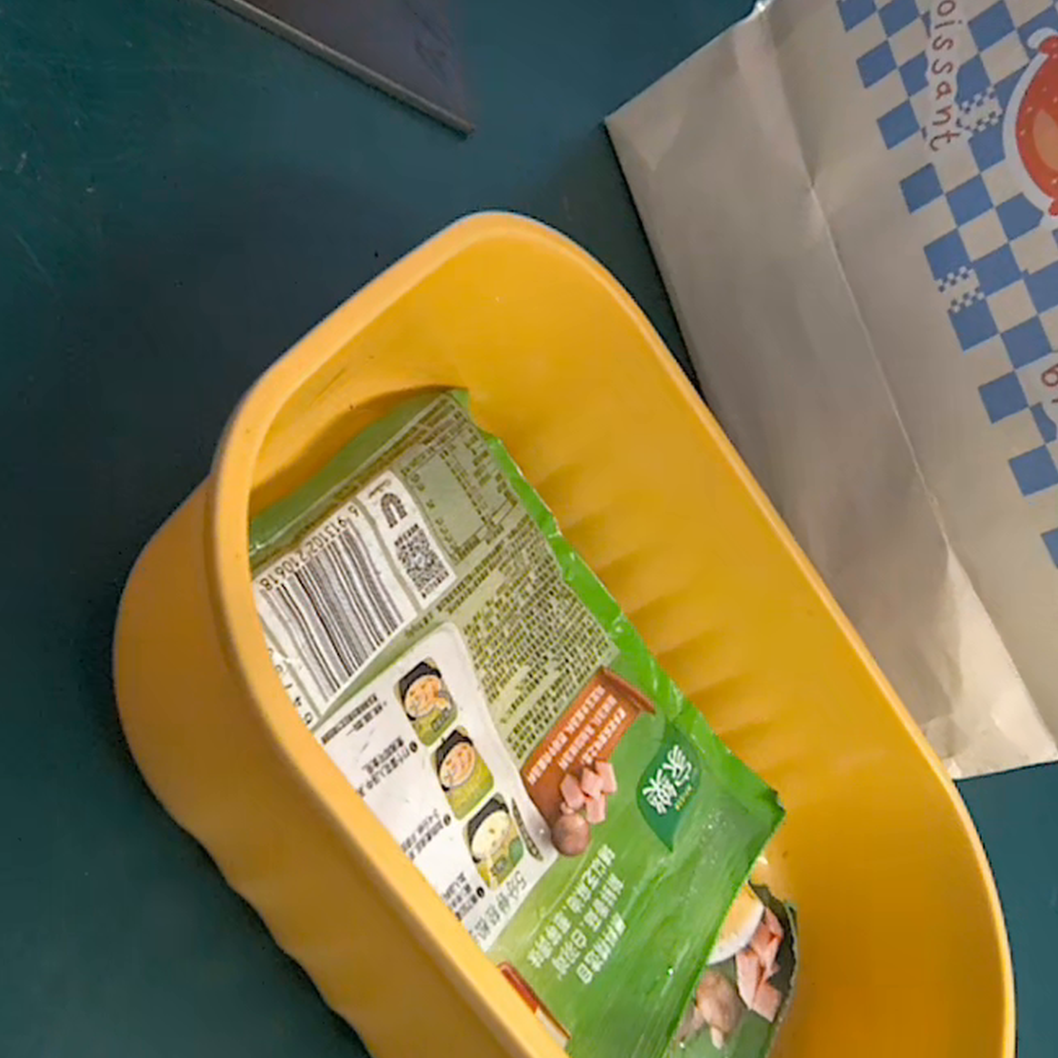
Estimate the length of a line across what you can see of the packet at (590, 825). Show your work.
Physical size ~ 17.5 cm
Edges: (315, 474), (763, 1045)
Size in pixels = sqrt((763 - 315)**2 + (1045 - 474)**2) = 726 px
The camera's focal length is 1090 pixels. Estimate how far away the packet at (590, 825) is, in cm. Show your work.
Depth = focal length * physical size / size in pixels = 1090 * 17.5 / 726 = 26.3 cm
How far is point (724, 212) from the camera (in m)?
0.393
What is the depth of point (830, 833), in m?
0.306
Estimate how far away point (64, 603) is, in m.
0.210
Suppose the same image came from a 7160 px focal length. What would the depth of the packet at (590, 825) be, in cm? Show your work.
Depth = focal length * physical size / size in pixels = 7160 * 17.5 / 726 = 172.6 cm
